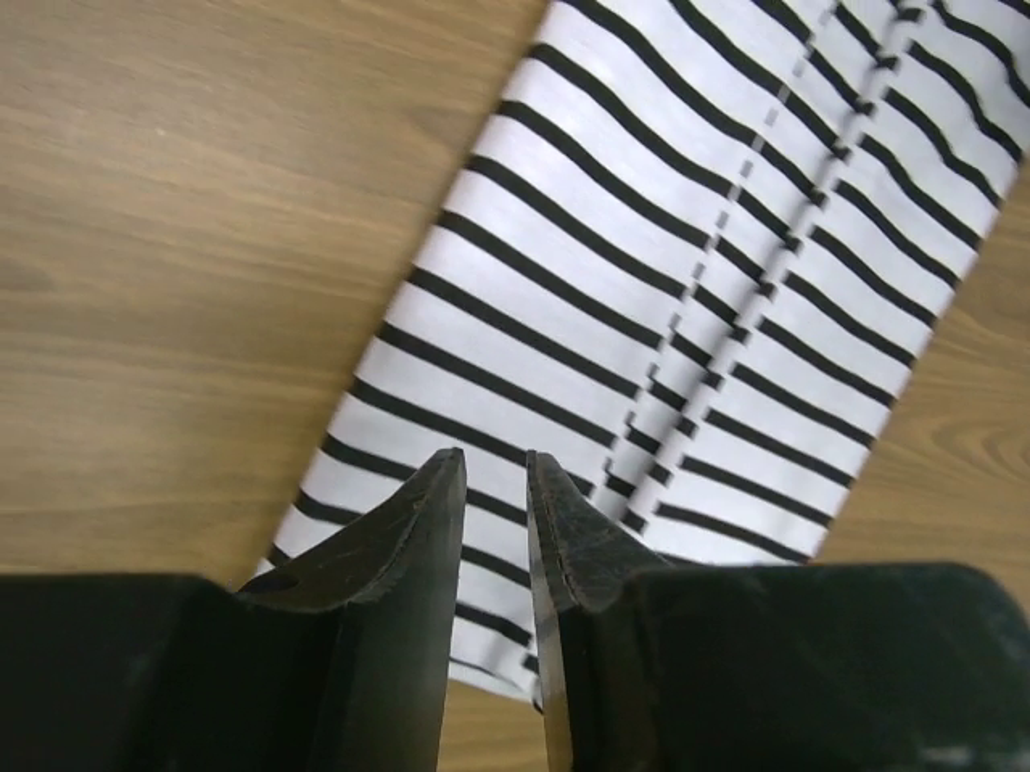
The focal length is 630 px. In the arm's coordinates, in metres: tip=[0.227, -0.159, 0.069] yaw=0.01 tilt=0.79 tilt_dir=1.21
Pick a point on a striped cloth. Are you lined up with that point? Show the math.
Striped cloth: at (702, 242)
Where the gripper would land if lowered vertically: (440, 418)
Gap right in the picture ~ 0.095 m
Gap up in the picture ~ 0.057 m
Picture right, in the arm's axes = (cos(yaw), sin(yaw)) = (cos(0.01), sin(0.01)) = (1.000, 0.010)
Picture up, in the arm's axes = (-sin(yaw), cos(yaw)) = (-0.010, 1.000)
Move = gap right * picture right + gap up * picture up = 0.095 * (1.000, 0.010) + 0.057 * (-0.010, 1.000) = (0.094, 0.058) m
New position = tip + move = (0.227, -0.159) + (0.094, 0.058) = (0.321, -0.101) m
Distance to move = sqrt(0.094**2 + 0.058**2) = 0.110 m
Lined up (within 0.02 m)? 0.110 >= 0.02, so no
